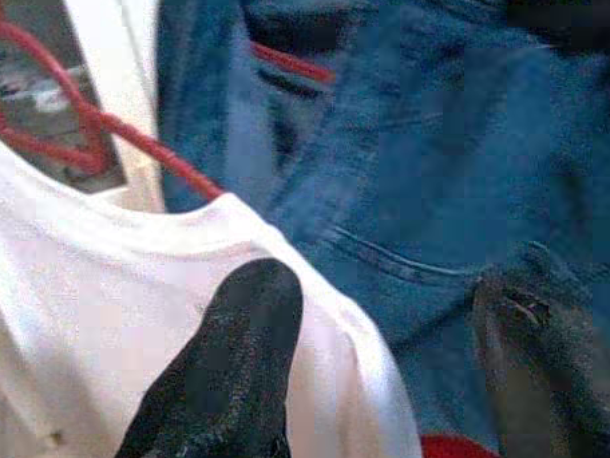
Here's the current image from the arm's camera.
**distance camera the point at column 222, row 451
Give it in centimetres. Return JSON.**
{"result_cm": 6.1}

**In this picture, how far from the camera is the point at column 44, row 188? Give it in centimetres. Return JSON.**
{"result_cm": 28.9}

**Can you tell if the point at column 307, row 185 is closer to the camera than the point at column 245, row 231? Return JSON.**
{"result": false}

